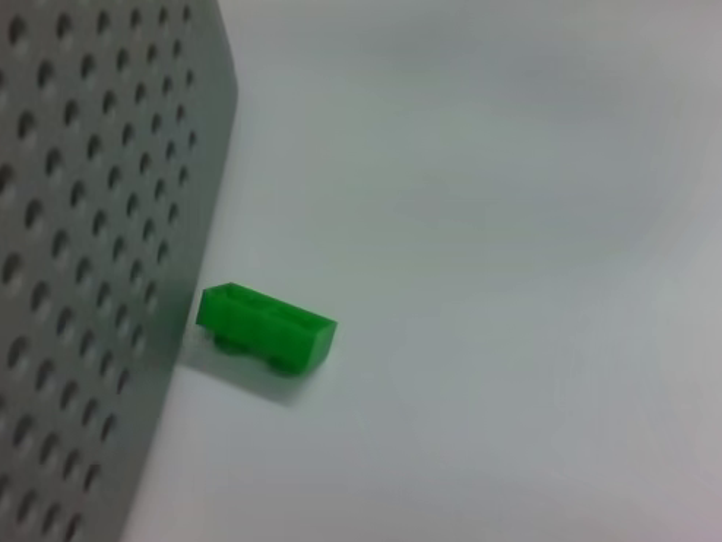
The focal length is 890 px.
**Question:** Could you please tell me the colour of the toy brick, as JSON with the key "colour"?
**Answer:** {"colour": "green"}

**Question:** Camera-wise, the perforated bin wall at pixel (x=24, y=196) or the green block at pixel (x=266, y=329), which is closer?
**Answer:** the perforated bin wall

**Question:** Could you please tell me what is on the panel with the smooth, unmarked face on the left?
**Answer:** The panel on the left isn't smooth and unmarked, as it is covered in rows of small, dark holes or dimples.

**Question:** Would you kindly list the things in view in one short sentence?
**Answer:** A small toy block and a grey panel with rows of holes or dimples are in view on a pale, smooth surface.

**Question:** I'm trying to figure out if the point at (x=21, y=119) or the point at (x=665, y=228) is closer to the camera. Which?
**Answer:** the point at (x=21, y=119)

